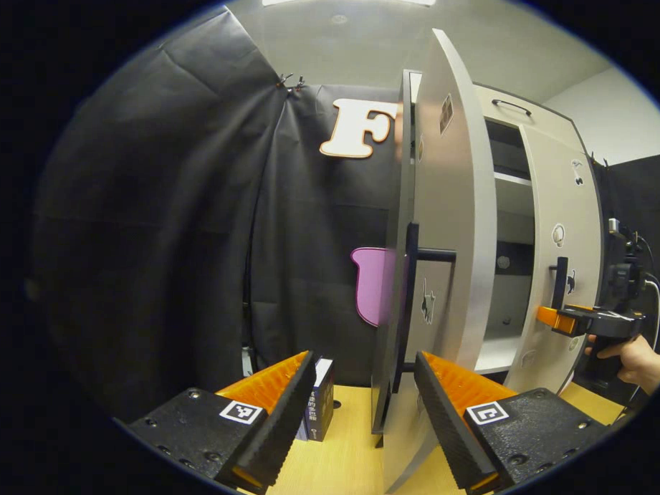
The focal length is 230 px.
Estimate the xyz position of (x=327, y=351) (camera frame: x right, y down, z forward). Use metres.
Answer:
(-0.018, 0.384, 0.682)

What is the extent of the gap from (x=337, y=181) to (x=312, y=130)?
247mm

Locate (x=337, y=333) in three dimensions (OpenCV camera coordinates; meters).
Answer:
(0.018, 0.308, 0.678)

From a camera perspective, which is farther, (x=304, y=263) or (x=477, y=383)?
(x=304, y=263)

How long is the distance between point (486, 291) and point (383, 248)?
0.56 m

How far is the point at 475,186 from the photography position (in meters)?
0.10

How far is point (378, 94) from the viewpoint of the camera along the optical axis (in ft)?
2.18

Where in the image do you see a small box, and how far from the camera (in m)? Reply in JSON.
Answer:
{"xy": [317, 397], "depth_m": 0.365}

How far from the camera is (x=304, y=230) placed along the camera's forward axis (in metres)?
0.69

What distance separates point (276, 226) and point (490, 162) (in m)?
0.64

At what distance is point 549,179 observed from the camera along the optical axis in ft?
0.90

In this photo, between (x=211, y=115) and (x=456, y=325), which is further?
(x=211, y=115)

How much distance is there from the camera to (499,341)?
18.00 inches

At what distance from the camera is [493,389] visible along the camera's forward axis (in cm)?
6.8

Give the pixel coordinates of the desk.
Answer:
(346, 465)

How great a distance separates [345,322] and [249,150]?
660 millimetres

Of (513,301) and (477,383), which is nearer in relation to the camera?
(477,383)

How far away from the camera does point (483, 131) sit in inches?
4.12

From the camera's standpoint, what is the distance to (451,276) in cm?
13.8
